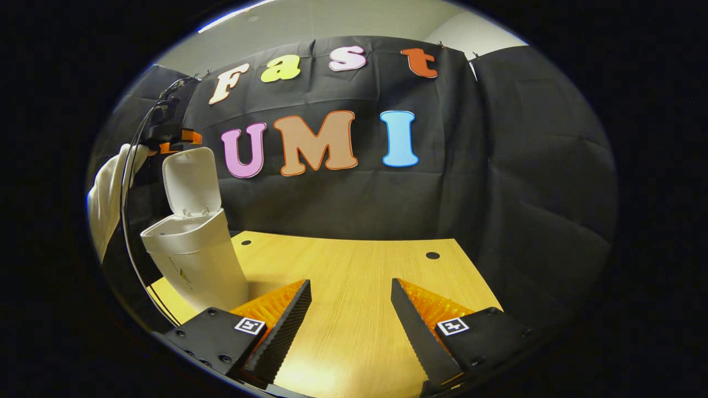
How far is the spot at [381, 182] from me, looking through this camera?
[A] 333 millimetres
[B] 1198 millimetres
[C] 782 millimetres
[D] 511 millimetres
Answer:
C
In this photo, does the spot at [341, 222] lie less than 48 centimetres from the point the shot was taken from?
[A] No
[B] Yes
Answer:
A
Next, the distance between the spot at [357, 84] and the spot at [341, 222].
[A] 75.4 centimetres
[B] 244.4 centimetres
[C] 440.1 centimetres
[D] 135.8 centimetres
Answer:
A
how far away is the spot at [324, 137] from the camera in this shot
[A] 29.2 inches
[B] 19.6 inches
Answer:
A
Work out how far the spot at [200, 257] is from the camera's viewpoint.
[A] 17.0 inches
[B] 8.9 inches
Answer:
B
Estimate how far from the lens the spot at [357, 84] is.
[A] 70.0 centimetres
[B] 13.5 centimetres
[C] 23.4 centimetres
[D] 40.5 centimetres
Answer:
A
